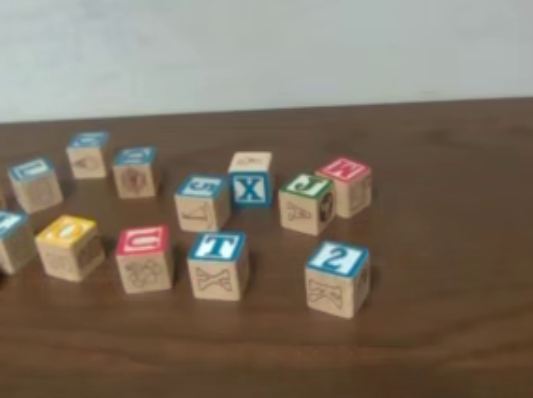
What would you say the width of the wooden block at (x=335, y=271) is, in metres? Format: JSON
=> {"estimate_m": 0.036}
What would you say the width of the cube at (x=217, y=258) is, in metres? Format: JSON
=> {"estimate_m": 0.035}
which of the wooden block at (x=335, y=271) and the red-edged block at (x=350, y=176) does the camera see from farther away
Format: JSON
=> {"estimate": "red-edged block"}
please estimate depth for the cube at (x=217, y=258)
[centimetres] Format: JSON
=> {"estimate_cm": 36.0}
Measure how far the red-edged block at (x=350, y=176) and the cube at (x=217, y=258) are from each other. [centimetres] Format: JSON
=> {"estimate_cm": 12.5}
